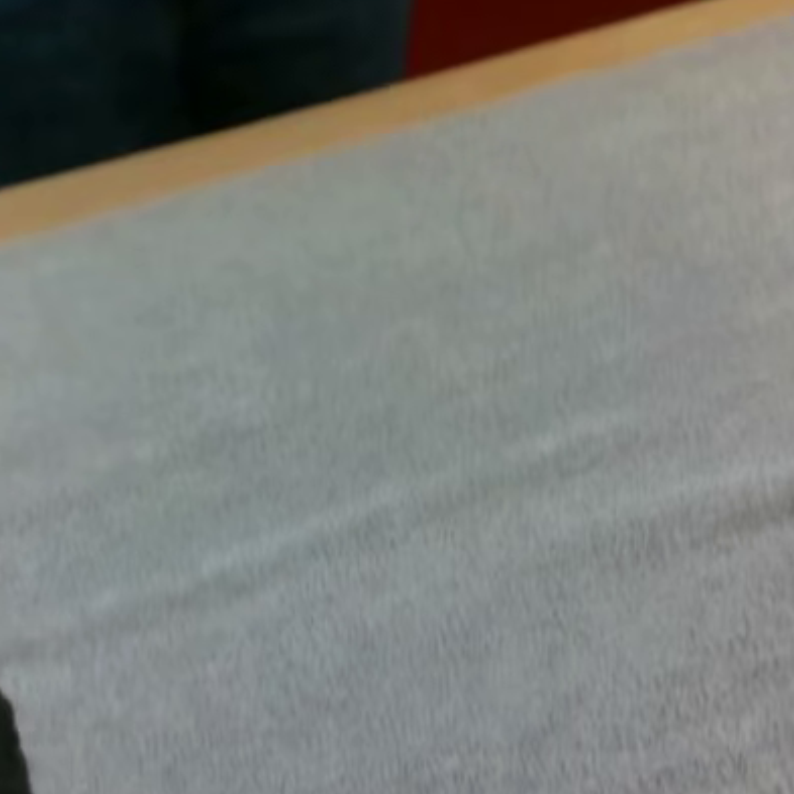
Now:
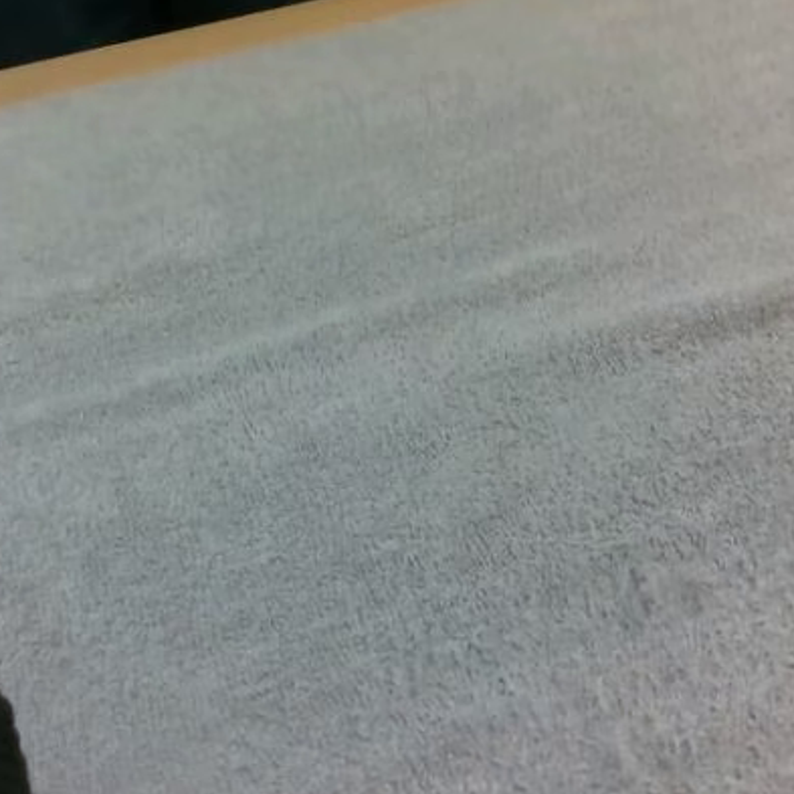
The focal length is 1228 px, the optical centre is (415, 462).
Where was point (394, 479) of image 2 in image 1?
[452, 688]
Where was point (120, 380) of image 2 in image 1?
[185, 567]
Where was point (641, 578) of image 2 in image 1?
out of view
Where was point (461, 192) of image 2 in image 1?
[502, 348]
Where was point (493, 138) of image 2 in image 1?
[531, 282]
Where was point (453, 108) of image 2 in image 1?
[490, 244]
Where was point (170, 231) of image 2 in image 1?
[222, 389]
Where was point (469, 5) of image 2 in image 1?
[501, 115]
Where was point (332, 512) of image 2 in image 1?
[395, 725]
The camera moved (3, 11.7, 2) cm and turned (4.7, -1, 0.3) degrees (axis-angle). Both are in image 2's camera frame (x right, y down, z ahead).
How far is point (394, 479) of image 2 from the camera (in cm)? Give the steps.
Same point in image 1: (452, 688)
Lens distortion: small
Corrected for the turn = (452, 688) rotated by (-4.7, 1, -0.3) degrees = (476, 794)
Disparity in y = 794 - 479 = 315 px
Pixels from centre = 794 - 462 = 332 px
Depth = (focal length * move down - pixels from centre * move ahead) / disparity = (1228 * 11.7 - 332 * 2) / 315 = (14367.6 - 664) / 315 = 13703.6 / 315 = 43.5 cm
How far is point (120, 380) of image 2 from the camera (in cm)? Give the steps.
Same point in image 1: (185, 567)
Lens distortion: small
Corrected for the turn = (185, 567) rotated by (-4.7, 1, -0.3) degrees = (206, 670)
Disparity in y = 670 - 380 = 290 px
Pixels from centre = 670 - 462 = 208 px
Depth = (focal length * move down - pixels from centre * move ahead) / disparity = (1228 * 11.7 - 208 * 2) / 290 = (14367.6 - 416) / 290 = 13951.6 / 290 = 48.1 cm
